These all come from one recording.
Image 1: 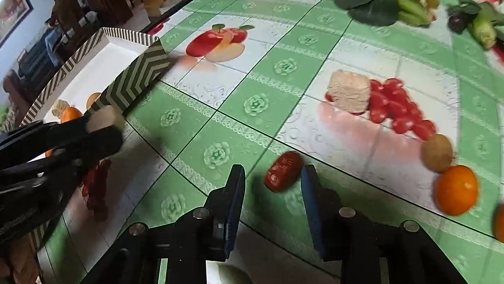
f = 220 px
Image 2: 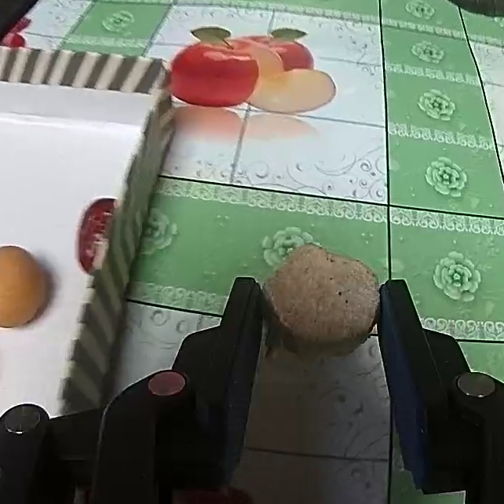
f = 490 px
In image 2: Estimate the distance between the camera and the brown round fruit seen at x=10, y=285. 131 mm
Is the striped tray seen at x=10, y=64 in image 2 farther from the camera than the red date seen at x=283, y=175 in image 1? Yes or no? yes
